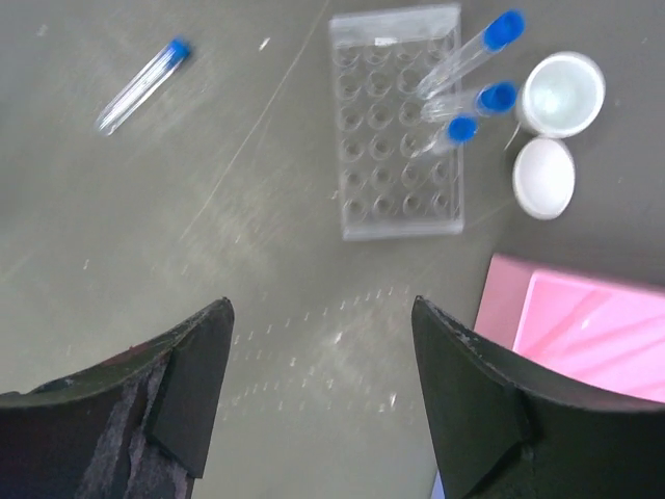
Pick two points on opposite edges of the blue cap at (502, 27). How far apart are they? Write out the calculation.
True span ≈ 1.2 cm
Edge pixels: (495, 19), (512, 40)
Span in the image = √((512 - 495)² + (40 - 19)²) = 27 px
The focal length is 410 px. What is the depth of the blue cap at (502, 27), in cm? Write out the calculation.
Distance = focal length · true span / span in the image = 410 · 1.2 / 27 = 18.2 cm
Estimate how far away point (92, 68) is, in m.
0.286
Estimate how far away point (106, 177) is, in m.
0.298
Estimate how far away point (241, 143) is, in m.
0.287
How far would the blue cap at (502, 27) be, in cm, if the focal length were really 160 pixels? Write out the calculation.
Distance = focal length · true span / span in the image = 160 · 1.2 / 27 = 7.1 cm
